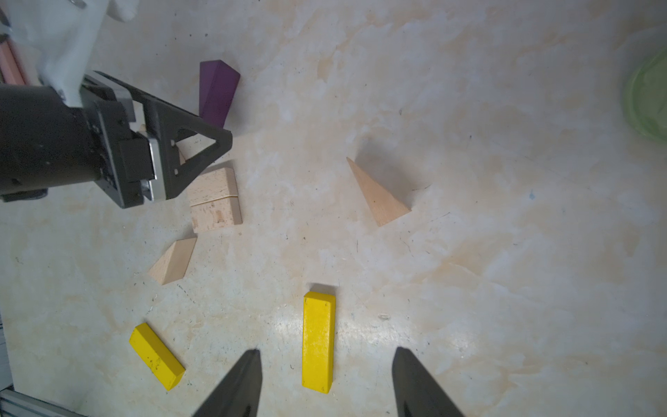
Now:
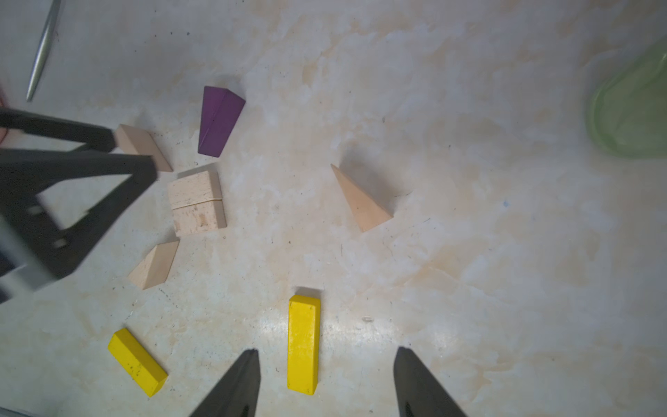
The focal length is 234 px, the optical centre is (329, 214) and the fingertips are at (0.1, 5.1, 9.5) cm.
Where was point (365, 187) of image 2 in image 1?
[382, 180]
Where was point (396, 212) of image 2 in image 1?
[414, 206]
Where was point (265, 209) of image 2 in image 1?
[280, 205]
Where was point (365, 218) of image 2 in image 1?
[382, 212]
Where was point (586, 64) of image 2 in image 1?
[622, 45]
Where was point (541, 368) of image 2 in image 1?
[572, 371]
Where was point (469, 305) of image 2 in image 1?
[492, 303]
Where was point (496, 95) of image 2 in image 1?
[520, 81]
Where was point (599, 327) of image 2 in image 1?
[639, 329]
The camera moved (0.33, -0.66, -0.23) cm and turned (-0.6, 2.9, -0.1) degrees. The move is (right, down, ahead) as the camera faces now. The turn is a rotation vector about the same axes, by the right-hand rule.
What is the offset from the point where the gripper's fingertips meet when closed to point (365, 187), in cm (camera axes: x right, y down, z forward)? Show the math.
In image 1: (382, 180)
Lens distortion: small
Corrected for the turn = (382, 180) rotated by (0.6, -2.9, 0.1) degrees = (370, 178)
Disparity in y = 178 - 187 = -9 px, too small to triangulate
Depth ≈ 21.2 cm
Right of the camera ≈ 3.3 cm
Down from the camera ≈ -2.3 cm
From the fingertips = (right, down, depth) - fingertips = (3.3, -2.3, 21.2) - (0.1, 5.1, 9.5) = (3.2, -7.4, 11.7) cm
Between the fingers? no
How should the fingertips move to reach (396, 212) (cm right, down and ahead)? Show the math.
In image 1: (414, 206)
Lens distortion: small
Corrected for the turn = (414, 206) rotated by (0.6, -2.9, 0.1) degrees = (401, 204)
Disparity in y = 204 - 212 = -8 px, too small to triangulate
Depth ≈ 20.7 cm
Right of the camera = (x - centre x) × depth / focal length = (396 - 329) × 20.7 / 234 = 5.9 cm
Down from the camera = (y - centre y) × depth / focal length = (212 - 214) × 20.7 / 234 = -0.2 cm
From the fingertips = (right, down, depth) - fingertips = (5.9, -0.2, 20.7) - (0.1, 5.1, 9.5) = (5.8, -5.3, 11.2) cm
Between the fingers? no
